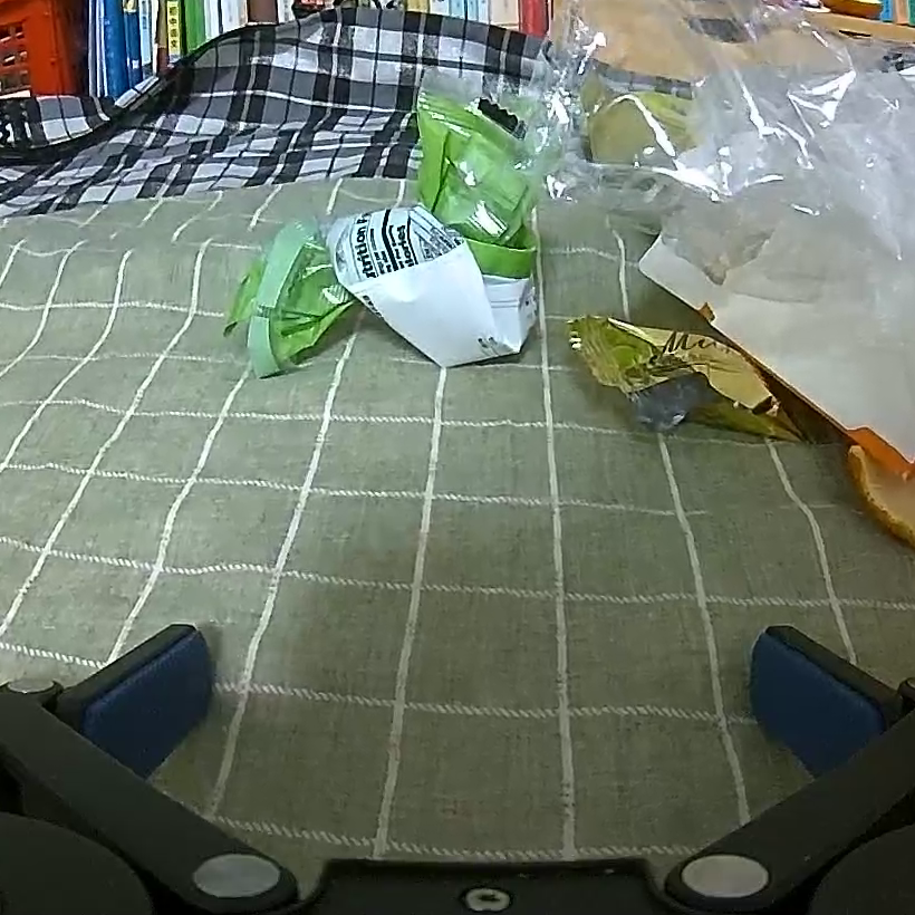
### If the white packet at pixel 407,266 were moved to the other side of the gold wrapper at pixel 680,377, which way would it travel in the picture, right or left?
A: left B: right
B

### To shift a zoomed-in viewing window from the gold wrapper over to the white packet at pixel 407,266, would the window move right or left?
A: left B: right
A

